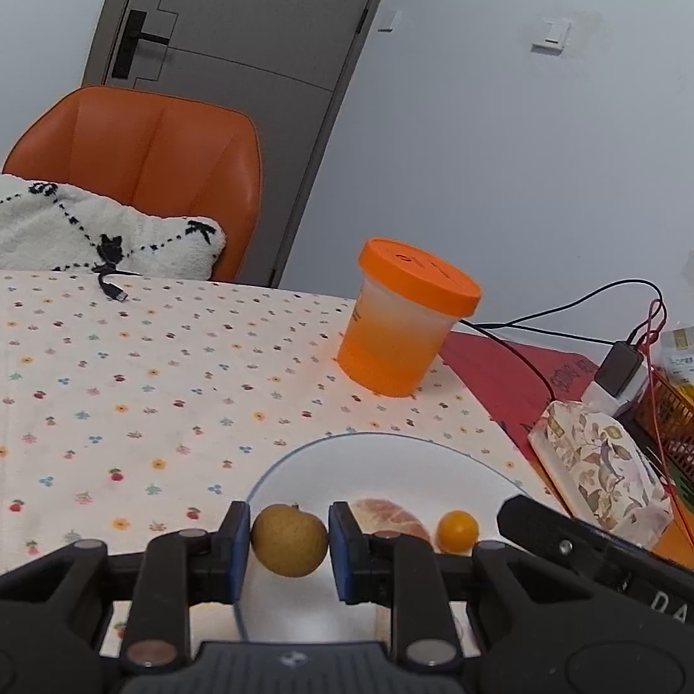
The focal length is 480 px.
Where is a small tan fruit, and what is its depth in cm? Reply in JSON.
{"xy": [287, 537], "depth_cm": 13.3}
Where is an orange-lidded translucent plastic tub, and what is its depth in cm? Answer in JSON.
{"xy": [412, 297], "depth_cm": 33.1}
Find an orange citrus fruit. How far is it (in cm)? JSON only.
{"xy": [458, 528], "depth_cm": 23.5}
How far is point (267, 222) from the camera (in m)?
1.691
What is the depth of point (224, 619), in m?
0.189
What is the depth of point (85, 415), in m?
0.260
